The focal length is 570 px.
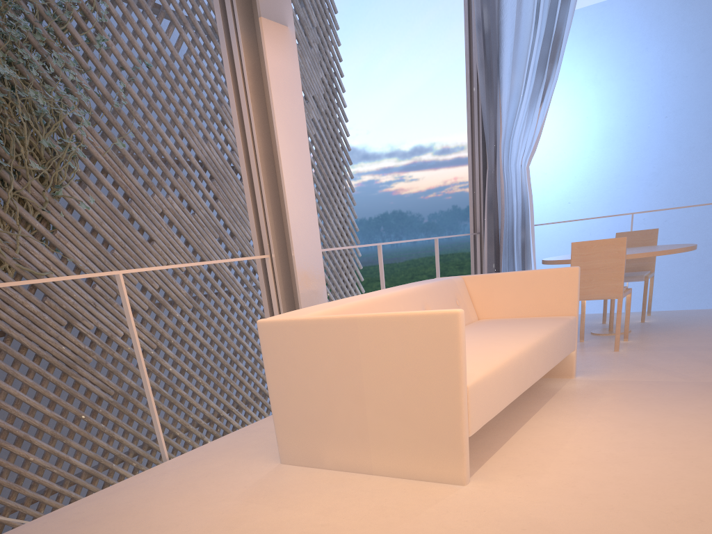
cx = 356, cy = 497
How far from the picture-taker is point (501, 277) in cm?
190

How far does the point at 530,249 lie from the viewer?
10.3 feet

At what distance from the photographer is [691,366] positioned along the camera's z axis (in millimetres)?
1891

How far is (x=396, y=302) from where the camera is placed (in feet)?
5.19

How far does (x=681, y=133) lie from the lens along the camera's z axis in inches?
291

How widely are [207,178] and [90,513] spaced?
3124 mm

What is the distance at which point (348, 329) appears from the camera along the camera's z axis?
1.18 metres

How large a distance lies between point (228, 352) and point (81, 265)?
3.89 ft

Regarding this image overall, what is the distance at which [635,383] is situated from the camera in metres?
1.77

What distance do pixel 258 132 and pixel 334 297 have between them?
3.74m

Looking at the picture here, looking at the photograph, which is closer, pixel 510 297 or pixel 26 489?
pixel 510 297

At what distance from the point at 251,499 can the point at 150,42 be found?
11.0 feet

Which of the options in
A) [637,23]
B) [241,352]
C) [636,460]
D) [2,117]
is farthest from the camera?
[637,23]

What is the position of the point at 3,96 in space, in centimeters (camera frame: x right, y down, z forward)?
(-156, -177, 254)

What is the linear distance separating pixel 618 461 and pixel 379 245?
157 centimetres

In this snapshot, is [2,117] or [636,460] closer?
[636,460]

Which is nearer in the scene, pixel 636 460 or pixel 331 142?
pixel 636 460

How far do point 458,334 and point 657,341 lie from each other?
1652mm

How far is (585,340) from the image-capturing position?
251 cm

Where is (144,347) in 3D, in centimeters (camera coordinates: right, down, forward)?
(-121, -85, 326)

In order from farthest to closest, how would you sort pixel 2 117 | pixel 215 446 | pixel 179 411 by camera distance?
pixel 179 411
pixel 2 117
pixel 215 446

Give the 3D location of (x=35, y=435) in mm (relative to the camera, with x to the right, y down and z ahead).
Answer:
(-1561, -300, 2790)

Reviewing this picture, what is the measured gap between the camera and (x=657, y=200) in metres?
7.79
